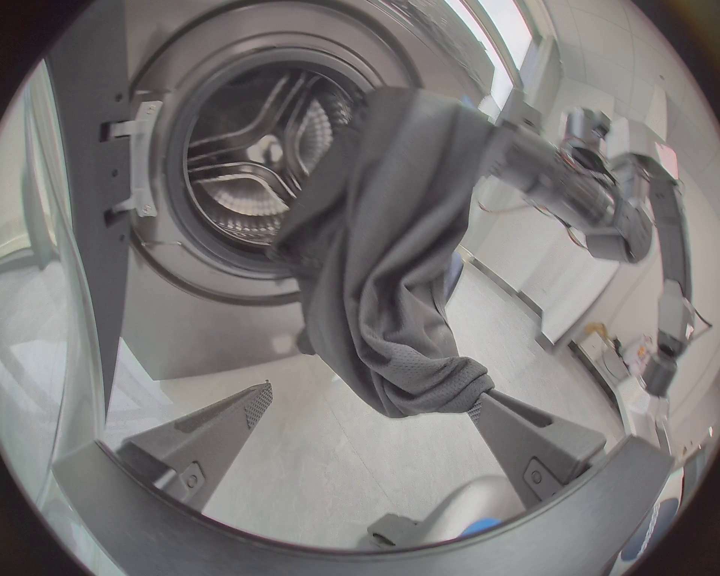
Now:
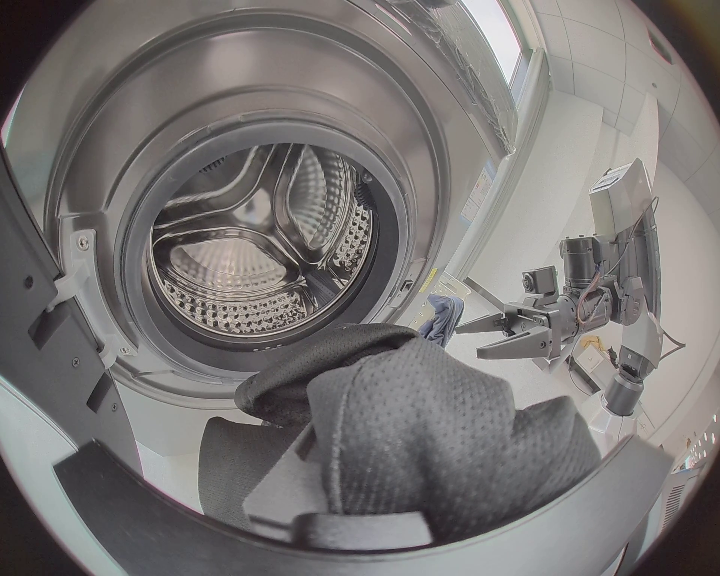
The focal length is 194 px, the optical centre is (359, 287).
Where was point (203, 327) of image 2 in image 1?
[213, 223]
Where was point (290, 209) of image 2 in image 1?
[300, 156]
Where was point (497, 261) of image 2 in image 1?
[504, 244]
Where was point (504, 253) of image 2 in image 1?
[511, 237]
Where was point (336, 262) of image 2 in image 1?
hidden
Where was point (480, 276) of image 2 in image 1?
[486, 260]
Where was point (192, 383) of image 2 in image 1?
[194, 261]
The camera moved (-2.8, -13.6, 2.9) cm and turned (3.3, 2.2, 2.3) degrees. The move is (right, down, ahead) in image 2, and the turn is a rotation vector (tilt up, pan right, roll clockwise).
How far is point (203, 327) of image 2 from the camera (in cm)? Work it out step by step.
In image 1: (213, 223)
Lens distortion: too large to triangulate
Depth by eye ≈ 22.7 cm
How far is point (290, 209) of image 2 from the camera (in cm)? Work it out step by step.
In image 1: (300, 156)
Lens distortion: too large to triangulate
Depth by eye ≈ 41.0 cm
